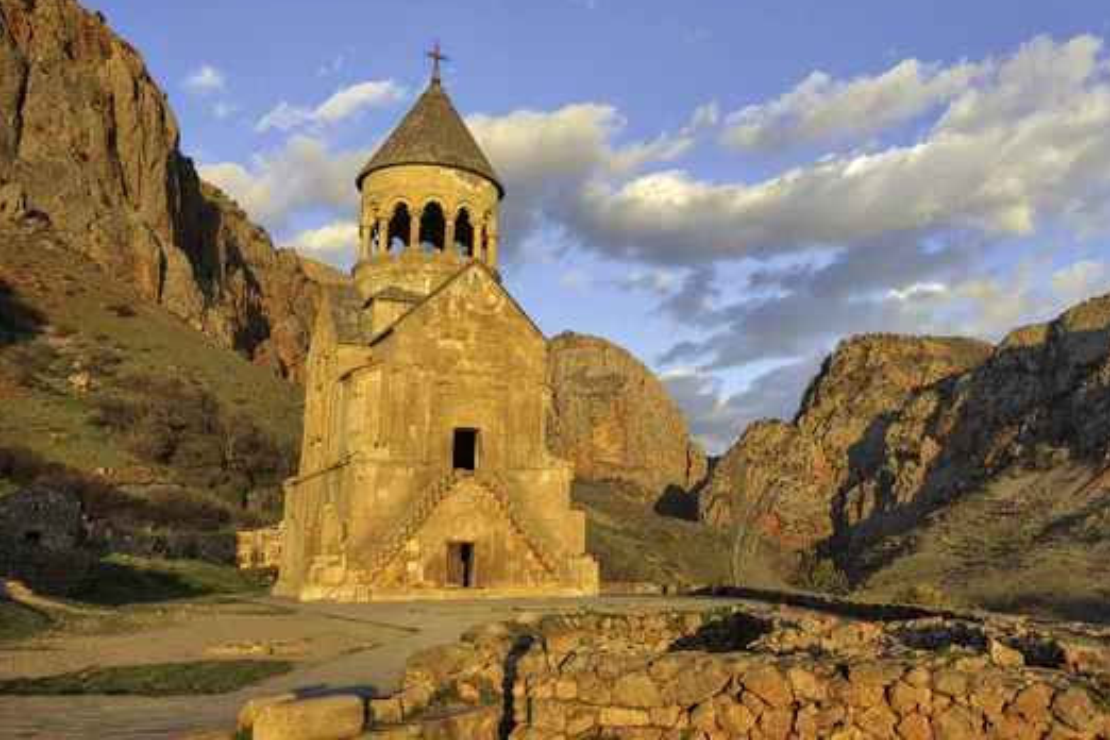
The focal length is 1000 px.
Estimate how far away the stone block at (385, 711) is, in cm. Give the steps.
Edge pixels: (368, 711), (403, 711)
Physical size ≈ 28.5 cm
Apparent size = 403 - 368 = 35 px
Depth = focal length * physical size / apparent size = 1000 * 28.5 / 35 = 814.3 cm
